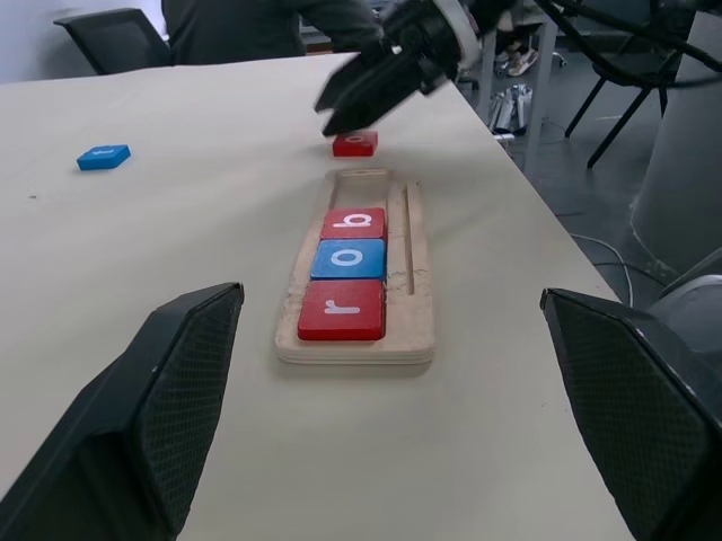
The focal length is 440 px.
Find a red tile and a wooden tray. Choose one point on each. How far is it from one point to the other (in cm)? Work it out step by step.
Red tile: at (342, 309), depth ~ 17.1 cm
Wooden tray: at (407, 344), depth ~ 16.0 cm
Offset across the image ~ 2.7 cm
Depth offset = 17.1 - 16.0 = 1.1 cm
Straight-line distance = sqrt(offset across the image**2 + depth offset**2) = sqrt(2.7**2 + 1.1**2) = 2.9 cm
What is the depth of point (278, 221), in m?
0.259
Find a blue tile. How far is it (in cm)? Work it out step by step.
Position in the image: (342, 259)
Opposite edges: (315, 259), (385, 259)
Size in pixels = 385 - 315 = 70 px
Actual size ~ 3.2 cm
Depth = focal length * actual size / size in pixels = 440 * 3.2 / 70 = 20.1 cm
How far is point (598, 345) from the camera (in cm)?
7.9
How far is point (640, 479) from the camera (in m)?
0.068
